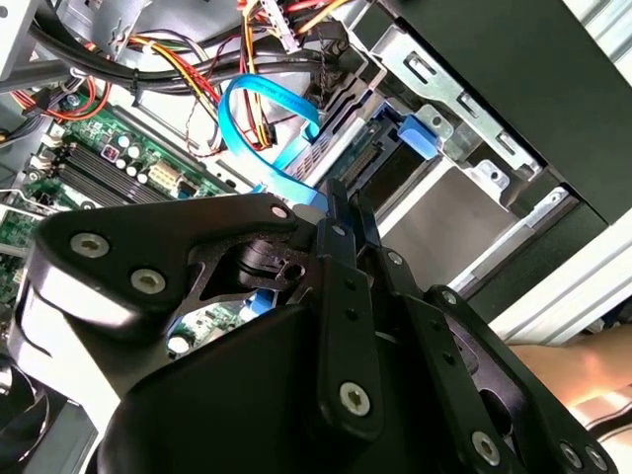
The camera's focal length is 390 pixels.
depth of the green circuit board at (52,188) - 31 cm
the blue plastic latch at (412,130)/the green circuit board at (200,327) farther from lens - The green circuit board
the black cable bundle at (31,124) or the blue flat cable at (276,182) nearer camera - The blue flat cable
